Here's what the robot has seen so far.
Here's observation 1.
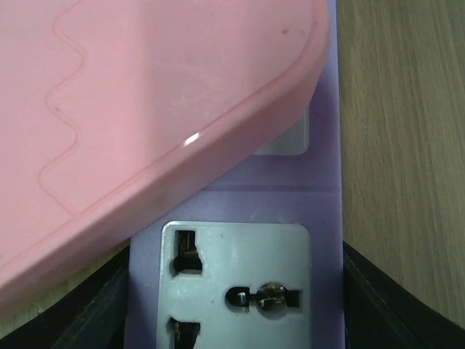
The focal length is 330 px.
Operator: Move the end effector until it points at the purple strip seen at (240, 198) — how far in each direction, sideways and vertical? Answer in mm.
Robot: right by 1, up by 27
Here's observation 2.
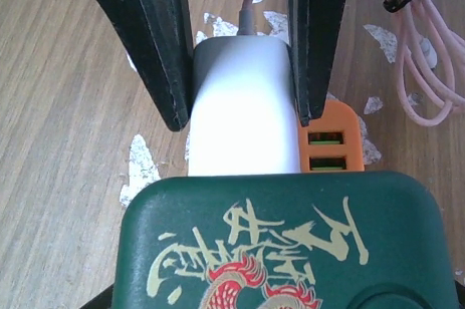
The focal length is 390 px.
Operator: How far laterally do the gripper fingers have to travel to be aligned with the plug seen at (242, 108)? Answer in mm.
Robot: left by 10
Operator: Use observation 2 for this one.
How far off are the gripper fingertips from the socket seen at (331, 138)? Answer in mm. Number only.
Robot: 61
